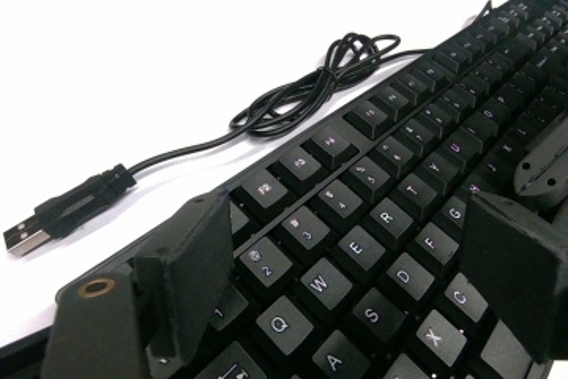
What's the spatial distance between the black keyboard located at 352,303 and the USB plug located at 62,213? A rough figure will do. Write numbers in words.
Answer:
Eleven centimetres
